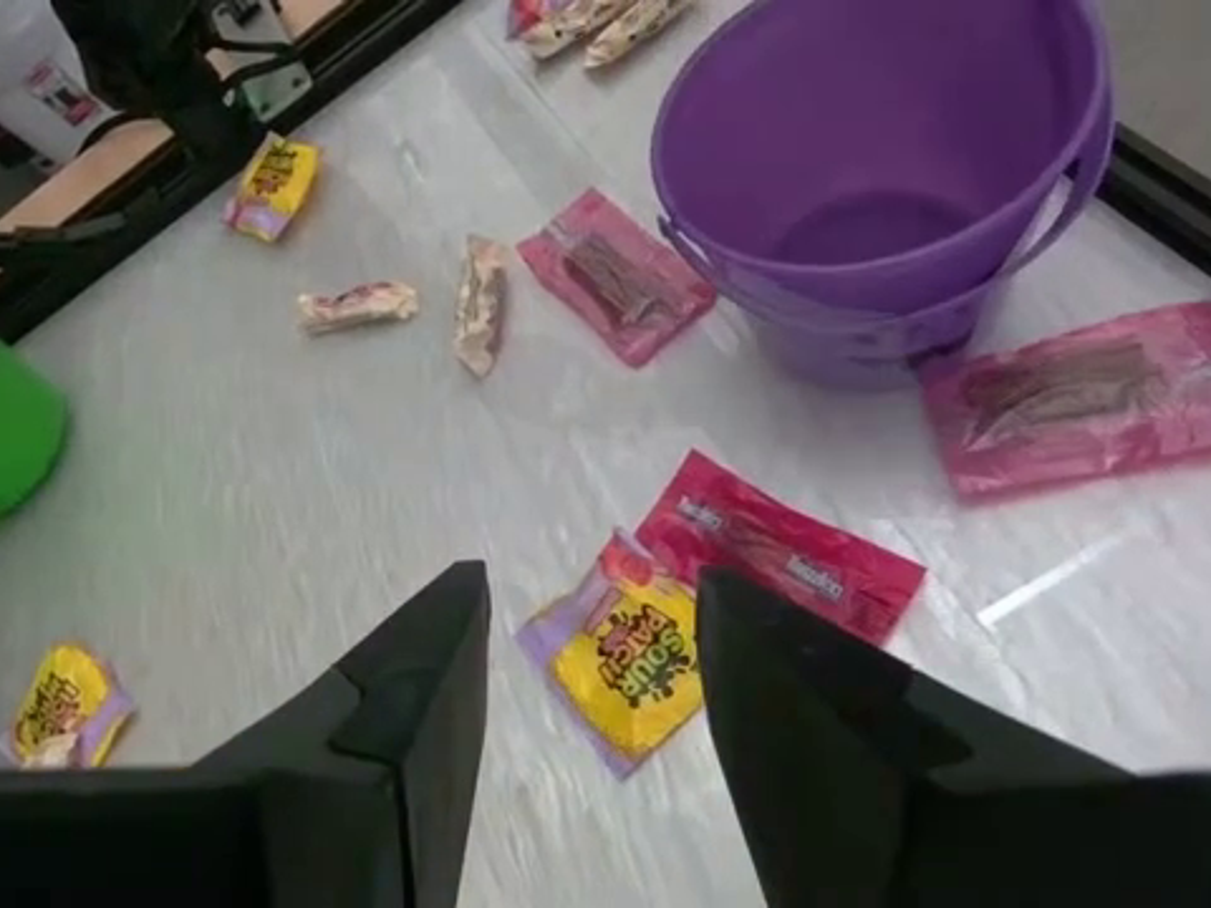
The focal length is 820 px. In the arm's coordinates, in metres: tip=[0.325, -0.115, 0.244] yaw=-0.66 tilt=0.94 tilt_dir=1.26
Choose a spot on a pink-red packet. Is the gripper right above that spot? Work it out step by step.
Pink-red packet: pixel (1134, 394)
Going straight down, the gripper lands at: (821, 794)
Gap right in the picture ≈ 0.139 m
Gap up in the picture ≈ 0.139 m
Picture right, in the arm's axes = (cos(yaw), sin(yaw)) = (cos(-0.66), sin(-0.66)) = (0.790, -0.613)
Picture up, in the arm's axes = (-sin(yaw), cos(yaw)) = (0.613, 0.790)
Move = gap right * picture right + gap up * picture up = 0.139 * (0.790, -0.613) + 0.139 * (0.613, 0.790) = (0.195, 0.025) m
New position = tip + move = (0.325, -0.115) + (0.195, 0.025) = (0.520, -0.090) m
Distance to move = sqrt(0.195^2 + 0.025^2) = 0.197 m
Lined up (within 0.02 m)? 0.197 >= 0.02, so no
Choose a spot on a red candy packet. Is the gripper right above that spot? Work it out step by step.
Red candy packet: pixel (712, 525)
Going straight down, the gripper lands at: (821, 794)
Gap right in the picture ≈ -0.028 m
Gap up in the picture ≈ 0.113 m
Picture right, in the arm's axes = (cos(yaw), sin(yaw)) = (cos(-0.66), sin(-0.66)) = (0.790, -0.613)
Picture up, in the arm's axes = (-sin(yaw), cos(yaw)) = (0.613, 0.790)
Move = gap right * picture right + gap up * picture up = -0.028 * (0.790, -0.613) + 0.113 * (0.613, 0.790) = (0.047, 0.106) m
New position = tip + move = (0.325, -0.115) + (0.047, 0.106) = (0.372, -0.009) m
Distance to move = sqrt(0.047^2 + 0.106^2) = 0.116 m
Lined up (within 0.02 m)? 0.116 >= 0.02, so no
